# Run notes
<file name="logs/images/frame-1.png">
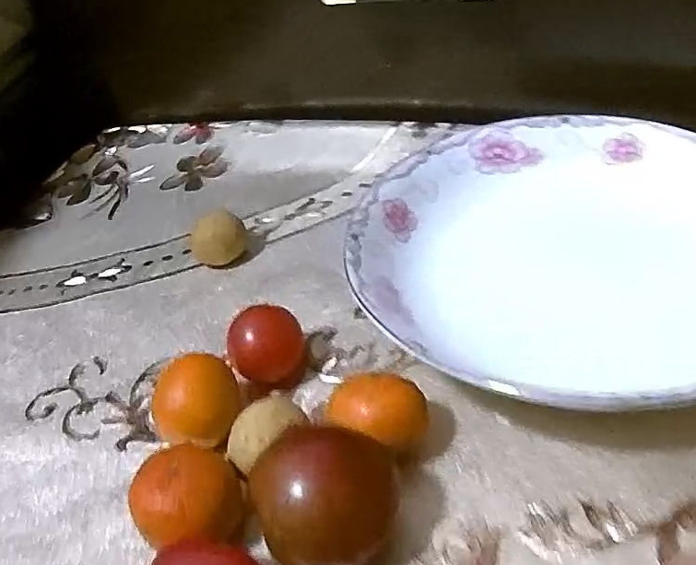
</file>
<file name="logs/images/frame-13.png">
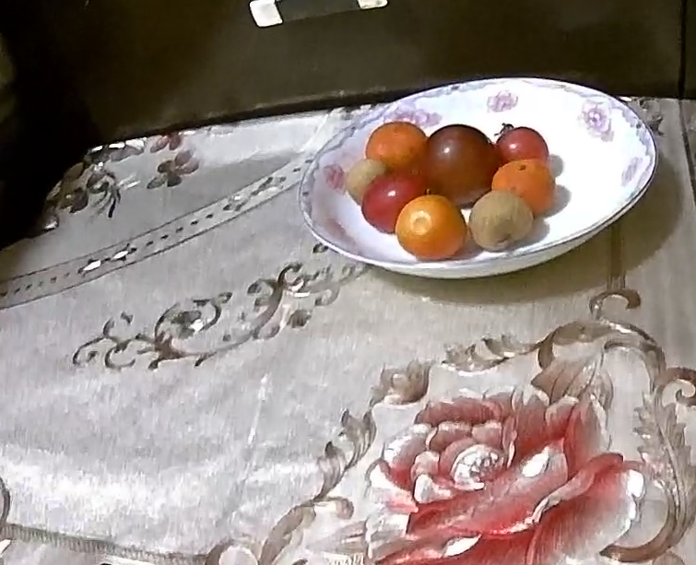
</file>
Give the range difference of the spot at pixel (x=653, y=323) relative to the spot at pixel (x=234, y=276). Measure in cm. -10.6 cm
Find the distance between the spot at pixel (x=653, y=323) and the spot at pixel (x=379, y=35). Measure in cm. 27.6 cm
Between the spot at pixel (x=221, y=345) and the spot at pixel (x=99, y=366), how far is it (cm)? 7.3 cm
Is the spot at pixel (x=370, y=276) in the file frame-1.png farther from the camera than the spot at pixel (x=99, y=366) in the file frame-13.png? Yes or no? No
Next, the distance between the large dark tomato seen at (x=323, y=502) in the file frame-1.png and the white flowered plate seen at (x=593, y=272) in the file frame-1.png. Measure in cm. 14.9 cm
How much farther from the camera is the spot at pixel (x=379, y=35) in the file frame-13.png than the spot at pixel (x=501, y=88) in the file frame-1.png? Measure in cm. 8.8 cm
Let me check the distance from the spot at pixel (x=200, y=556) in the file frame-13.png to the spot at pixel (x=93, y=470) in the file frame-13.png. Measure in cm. 8.1 cm
